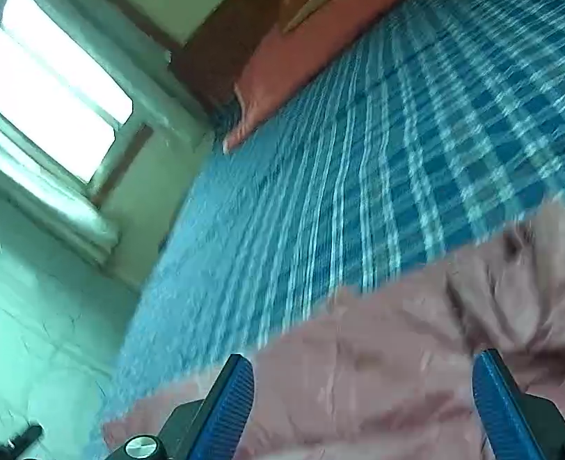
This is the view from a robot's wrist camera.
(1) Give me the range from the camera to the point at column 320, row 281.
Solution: ~40.2 cm
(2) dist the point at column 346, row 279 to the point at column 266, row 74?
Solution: ~100.7 cm
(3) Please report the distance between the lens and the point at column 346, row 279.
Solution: ~36.9 cm
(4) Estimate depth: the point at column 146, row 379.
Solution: ~64.9 cm
